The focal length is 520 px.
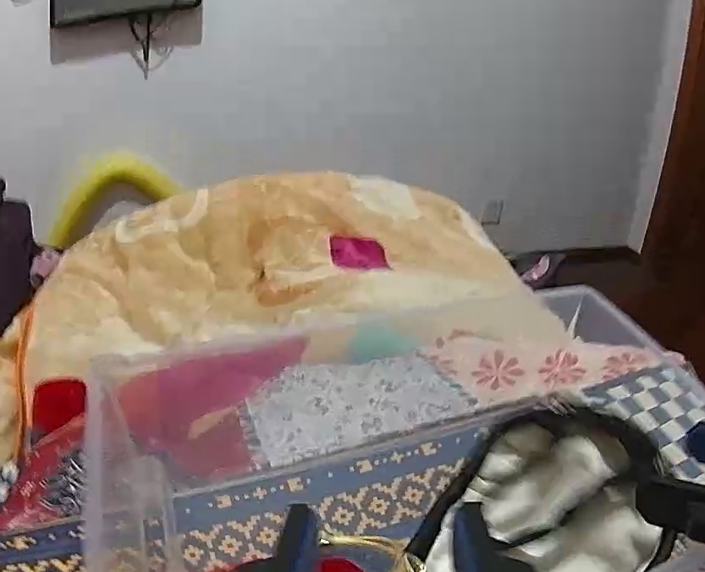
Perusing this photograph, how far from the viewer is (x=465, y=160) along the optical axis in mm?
1762

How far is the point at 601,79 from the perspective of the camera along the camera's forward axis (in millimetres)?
1797

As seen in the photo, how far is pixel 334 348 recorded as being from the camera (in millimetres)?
234

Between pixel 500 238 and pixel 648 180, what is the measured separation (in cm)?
86.5

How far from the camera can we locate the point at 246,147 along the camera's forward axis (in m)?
1.479

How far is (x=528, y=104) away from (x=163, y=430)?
1.837 m

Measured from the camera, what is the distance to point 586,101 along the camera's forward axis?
182.0 cm

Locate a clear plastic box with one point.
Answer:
[151,435]

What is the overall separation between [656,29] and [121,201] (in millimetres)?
2138

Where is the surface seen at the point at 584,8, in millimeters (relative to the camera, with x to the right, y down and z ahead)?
(821, -1087, 1621)

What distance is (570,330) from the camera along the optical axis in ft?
0.907

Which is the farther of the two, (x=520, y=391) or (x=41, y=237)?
(x=41, y=237)

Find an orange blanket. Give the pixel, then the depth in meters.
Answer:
(286, 257), 0.712 meters

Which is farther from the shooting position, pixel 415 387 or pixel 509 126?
pixel 509 126

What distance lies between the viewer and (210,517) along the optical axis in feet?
0.725

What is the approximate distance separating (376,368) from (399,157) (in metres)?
1.505

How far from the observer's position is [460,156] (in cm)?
174.9

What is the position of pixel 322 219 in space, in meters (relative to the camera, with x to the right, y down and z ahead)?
(-0.045, -0.100, 0.773)

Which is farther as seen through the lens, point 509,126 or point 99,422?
point 509,126
